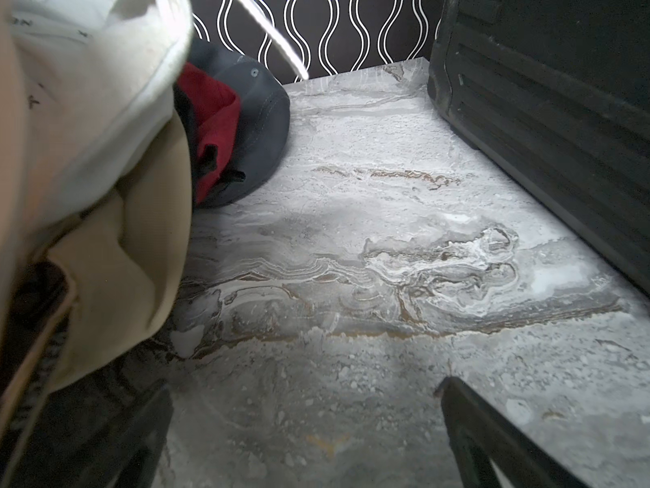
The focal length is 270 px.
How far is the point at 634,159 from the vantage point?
0.470ft

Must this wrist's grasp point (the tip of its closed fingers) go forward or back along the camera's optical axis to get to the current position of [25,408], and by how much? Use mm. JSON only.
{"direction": "back", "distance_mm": 31}

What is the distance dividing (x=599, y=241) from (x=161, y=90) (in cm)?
24.2

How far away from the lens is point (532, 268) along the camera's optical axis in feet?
0.582

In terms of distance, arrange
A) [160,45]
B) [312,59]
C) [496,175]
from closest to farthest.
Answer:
[160,45]
[496,175]
[312,59]

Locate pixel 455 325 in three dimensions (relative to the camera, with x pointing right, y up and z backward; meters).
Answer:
(0.073, -0.043, -0.160)

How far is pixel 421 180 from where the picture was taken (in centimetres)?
23.1

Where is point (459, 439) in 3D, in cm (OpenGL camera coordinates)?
(4.3, -5.8, -9.0)

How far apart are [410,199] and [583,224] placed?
103 mm

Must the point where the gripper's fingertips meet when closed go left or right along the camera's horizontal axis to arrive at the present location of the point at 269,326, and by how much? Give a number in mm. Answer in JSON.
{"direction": "left", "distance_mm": 30}

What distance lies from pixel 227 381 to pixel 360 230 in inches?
4.94

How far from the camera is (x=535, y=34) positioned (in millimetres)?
169

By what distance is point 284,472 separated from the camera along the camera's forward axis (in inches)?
4.87

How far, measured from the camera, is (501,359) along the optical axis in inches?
5.83

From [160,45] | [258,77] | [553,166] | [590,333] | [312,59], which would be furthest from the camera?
[312,59]

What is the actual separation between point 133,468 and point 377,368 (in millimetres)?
109

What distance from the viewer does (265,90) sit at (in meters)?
0.267

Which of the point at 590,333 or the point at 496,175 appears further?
the point at 496,175

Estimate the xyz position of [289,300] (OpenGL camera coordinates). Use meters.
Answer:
(-0.023, -0.033, -0.173)

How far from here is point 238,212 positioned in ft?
0.727

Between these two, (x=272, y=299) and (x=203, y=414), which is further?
(x=272, y=299)

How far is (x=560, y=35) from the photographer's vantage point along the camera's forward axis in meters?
0.157

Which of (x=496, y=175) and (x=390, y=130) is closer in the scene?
(x=496, y=175)

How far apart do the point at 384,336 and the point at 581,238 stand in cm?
14.4

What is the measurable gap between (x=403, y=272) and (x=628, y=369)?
0.113 meters

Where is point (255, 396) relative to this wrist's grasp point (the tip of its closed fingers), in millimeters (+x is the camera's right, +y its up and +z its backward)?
(-32, -25, -46)

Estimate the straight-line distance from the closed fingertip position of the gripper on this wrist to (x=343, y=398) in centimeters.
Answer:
5.2
